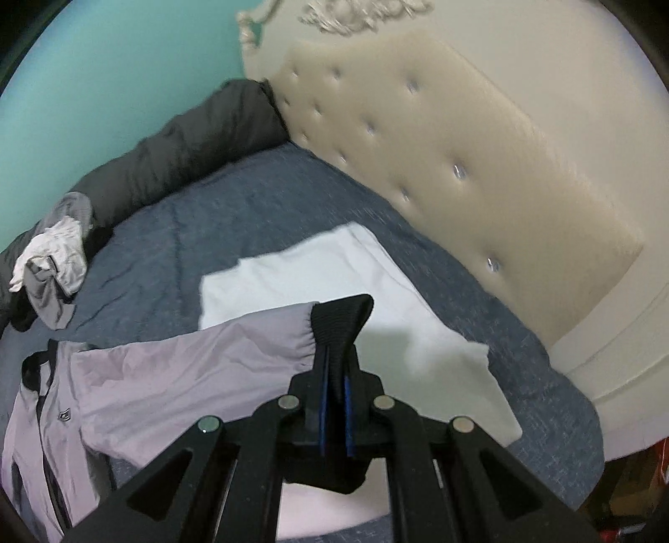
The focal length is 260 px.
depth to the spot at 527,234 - 0.220 meters
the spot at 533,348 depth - 0.265 meters
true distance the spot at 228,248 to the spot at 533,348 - 0.528 meters
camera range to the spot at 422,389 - 0.173 meters
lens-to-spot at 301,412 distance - 0.075 meters
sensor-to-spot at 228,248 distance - 0.448 meters
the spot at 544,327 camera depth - 0.241 meters
